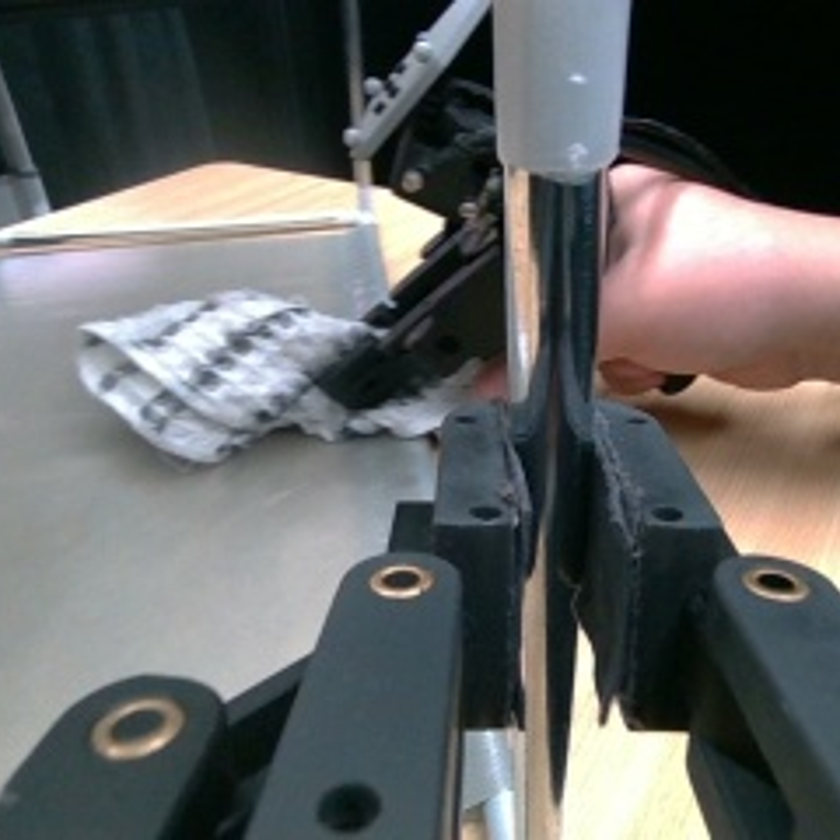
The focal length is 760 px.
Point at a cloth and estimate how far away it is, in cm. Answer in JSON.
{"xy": [204, 369], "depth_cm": 30.6}
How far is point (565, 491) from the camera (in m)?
0.094
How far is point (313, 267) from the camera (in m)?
0.485
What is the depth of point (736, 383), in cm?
28.7
